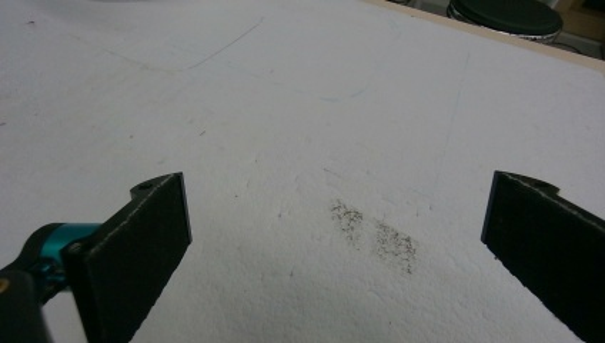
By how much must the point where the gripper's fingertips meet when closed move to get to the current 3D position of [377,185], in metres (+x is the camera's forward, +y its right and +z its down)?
(0.075, 0.037, 0.002)

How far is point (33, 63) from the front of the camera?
0.241 m

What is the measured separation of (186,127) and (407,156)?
0.486 ft

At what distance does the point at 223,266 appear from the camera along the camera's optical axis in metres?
0.147

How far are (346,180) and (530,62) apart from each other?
10.20 inches

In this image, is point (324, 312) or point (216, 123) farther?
point (216, 123)

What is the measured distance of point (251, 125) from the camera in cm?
21.4

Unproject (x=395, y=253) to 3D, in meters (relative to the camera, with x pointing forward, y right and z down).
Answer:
(0.158, 0.048, 0.042)

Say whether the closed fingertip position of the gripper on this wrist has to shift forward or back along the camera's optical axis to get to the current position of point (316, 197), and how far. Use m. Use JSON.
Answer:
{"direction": "forward", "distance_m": 0.065}

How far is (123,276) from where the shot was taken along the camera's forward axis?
6.4 centimetres

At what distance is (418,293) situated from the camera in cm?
14.6

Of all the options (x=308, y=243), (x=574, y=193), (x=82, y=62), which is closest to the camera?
(x=308, y=243)

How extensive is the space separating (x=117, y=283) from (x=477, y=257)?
0.163 metres

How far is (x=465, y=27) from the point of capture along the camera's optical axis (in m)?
0.347

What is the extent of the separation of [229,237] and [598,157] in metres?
0.260

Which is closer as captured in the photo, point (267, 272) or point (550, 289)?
point (550, 289)

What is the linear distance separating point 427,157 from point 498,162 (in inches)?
1.97

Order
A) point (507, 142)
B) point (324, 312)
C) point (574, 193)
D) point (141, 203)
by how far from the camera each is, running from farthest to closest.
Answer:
point (507, 142)
point (574, 193)
point (324, 312)
point (141, 203)

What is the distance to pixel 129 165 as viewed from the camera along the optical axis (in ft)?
0.599

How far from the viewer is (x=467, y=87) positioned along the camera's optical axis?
0.266 m

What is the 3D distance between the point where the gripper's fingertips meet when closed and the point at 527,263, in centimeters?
6.2

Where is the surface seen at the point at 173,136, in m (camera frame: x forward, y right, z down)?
(0.200, -0.083, -0.022)

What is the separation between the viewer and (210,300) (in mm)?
136

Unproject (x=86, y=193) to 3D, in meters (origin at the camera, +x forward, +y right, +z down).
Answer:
(0.168, -0.117, 0.012)

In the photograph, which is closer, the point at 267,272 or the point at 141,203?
the point at 141,203

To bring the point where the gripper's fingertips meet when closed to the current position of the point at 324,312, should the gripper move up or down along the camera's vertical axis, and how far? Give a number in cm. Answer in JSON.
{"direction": "down", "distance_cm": 5.6}

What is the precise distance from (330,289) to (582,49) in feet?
7.326
